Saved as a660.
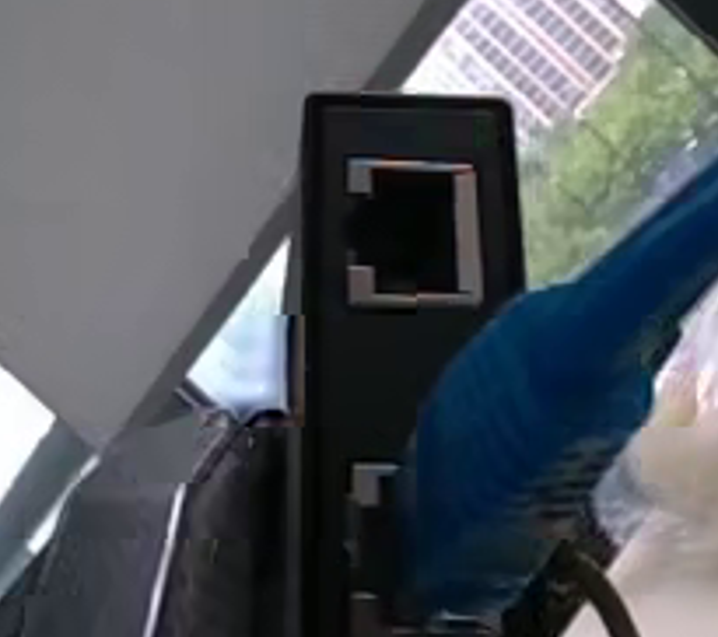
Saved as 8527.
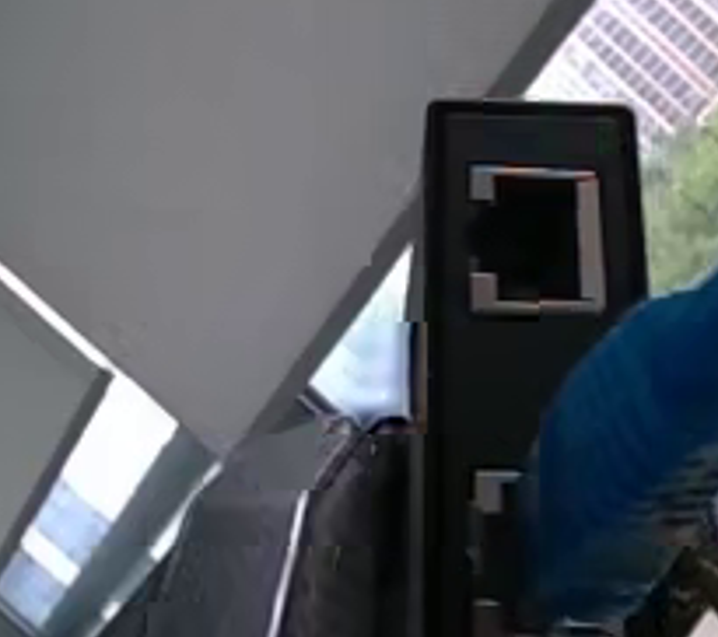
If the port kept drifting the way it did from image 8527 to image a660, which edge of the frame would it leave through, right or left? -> left
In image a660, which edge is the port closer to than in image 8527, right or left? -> left
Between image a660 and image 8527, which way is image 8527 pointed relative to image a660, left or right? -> left
